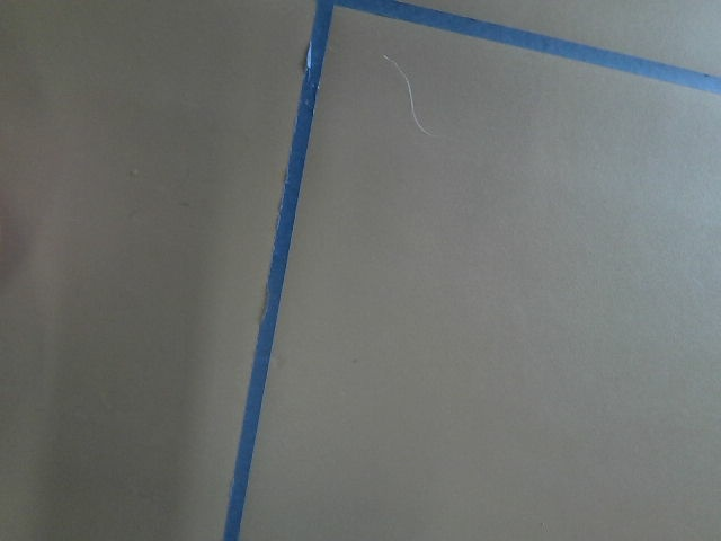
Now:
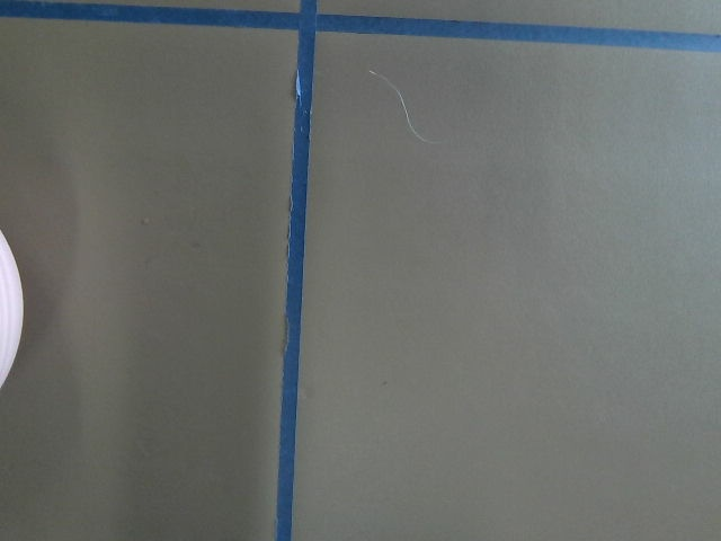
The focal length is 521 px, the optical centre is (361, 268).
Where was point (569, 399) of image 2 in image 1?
[522, 392]
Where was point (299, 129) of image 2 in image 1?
[304, 101]
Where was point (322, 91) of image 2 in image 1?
[332, 67]
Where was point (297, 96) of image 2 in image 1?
[307, 68]
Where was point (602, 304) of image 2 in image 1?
[564, 309]
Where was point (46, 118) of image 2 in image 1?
[37, 49]
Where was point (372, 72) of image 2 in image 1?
[384, 56]
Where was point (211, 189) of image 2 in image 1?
[206, 150]
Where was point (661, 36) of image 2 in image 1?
[657, 67]
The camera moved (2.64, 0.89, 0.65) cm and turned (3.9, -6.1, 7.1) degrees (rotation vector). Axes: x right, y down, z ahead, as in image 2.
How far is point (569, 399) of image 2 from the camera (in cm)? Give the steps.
Match in image 1: (522, 392)
Lens distortion: small
Corrected for the turn = (522, 392) rotated by (-3.9, 6.1, -7.1) degrees = (606, 410)
Disparity in x = 606 - 569 = 37 px
Pixels from centre = 606 - 361 = 245 px
Depth = (focal length × move right - pixels from centre × move ahead) / disparity = (521 × 2.64 - 245 × 0.65) / 37 = (1375.44 - 159.25) / 37 = 1216.19 / 37 = 32.9 cm
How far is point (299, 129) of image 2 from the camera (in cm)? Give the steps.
Match in image 1: (304, 101)
Lens distortion: small
Corrected for the turn = (304, 101) rotated by (-3.9, 6.1, -7.1) degrees = (343, 145)
Disparity in x = 343 - 299 = 44 px
Pixels from centre = 343 - 361 = -18 px
Depth = (focal length × move right - pixels from centre × move ahead) / disparity = (521 × 2.64 - (-18) × 0.65) / 44 = (1375.44 - (-11.7)) / 44 = 1387.14 / 44 = 31.5 cm
